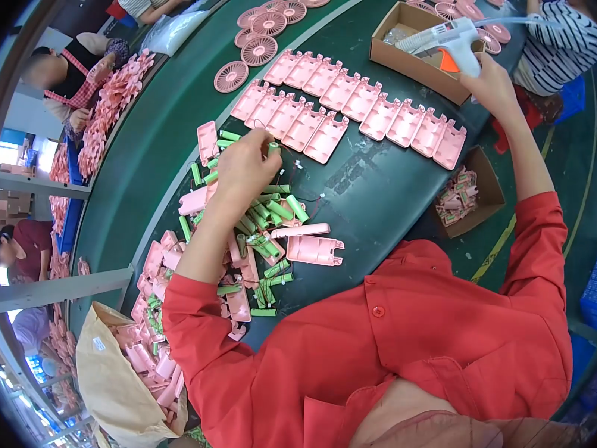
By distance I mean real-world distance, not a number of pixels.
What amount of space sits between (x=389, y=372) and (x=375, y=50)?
0.501 m

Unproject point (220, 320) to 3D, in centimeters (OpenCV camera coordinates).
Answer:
(-10.8, 13.1, 28.5)

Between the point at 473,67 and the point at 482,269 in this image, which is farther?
the point at 482,269

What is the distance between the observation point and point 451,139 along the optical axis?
1.095ft

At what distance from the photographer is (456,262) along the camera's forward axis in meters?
0.986

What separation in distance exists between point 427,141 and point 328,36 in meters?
0.327

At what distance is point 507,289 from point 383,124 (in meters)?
0.337

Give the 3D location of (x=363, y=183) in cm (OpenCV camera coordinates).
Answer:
(10.9, -6.9, 37.6)

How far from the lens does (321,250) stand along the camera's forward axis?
382mm

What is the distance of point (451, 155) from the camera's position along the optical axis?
0.332 metres

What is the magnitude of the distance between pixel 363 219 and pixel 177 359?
35.3 centimetres

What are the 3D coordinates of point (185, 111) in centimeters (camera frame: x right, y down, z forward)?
(-29.5, -28.8, 49.6)

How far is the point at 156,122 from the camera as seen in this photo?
0.524m

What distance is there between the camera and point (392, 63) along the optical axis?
33.9 cm

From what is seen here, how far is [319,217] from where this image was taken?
1.280 ft

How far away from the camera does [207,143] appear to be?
0.438 m

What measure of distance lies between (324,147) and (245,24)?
0.460 m

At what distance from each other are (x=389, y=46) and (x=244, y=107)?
0.308 metres

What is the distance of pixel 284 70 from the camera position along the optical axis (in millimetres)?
403
